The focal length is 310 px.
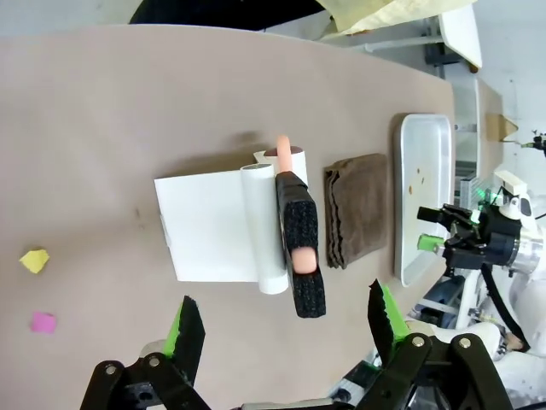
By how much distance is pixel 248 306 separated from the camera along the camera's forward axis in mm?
364

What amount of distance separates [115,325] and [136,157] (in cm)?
15.8

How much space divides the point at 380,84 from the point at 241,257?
0.407 meters

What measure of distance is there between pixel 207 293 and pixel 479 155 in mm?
1911

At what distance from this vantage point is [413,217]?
65.6 cm

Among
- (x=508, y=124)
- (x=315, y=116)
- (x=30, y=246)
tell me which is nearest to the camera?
(x=30, y=246)

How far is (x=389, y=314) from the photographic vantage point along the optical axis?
11.4 centimetres

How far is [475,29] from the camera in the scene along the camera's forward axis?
41.12 inches

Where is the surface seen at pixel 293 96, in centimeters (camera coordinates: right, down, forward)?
(1.8, -15.3, 35.8)

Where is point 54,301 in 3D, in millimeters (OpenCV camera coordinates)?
(-193, 69, 210)

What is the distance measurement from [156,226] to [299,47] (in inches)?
10.88

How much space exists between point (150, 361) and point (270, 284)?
0.168 metres

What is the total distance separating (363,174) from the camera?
46.7 centimetres

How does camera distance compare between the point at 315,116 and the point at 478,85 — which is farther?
the point at 478,85

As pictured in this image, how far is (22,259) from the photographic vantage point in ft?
0.615

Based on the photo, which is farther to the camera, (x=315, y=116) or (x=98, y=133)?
(x=315, y=116)

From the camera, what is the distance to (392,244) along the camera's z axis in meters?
0.602

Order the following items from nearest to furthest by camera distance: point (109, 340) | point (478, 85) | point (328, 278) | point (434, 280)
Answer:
1. point (109, 340)
2. point (328, 278)
3. point (434, 280)
4. point (478, 85)

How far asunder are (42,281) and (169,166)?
0.509 ft

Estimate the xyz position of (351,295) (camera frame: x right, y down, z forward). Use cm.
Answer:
(12.7, 13.2, 52.4)

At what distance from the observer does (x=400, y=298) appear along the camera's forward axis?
68.8cm

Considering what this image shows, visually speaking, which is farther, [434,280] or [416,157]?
[434,280]

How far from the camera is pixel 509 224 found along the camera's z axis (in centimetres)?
35.5
